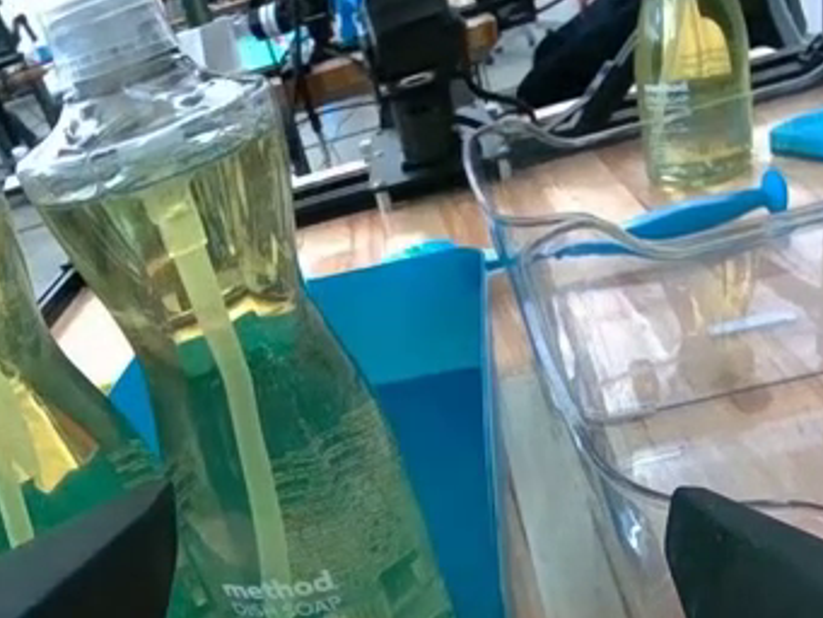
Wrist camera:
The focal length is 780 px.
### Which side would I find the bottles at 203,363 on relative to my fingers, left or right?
Left, as far as I can tell.

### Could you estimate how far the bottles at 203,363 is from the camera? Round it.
About 20 cm.

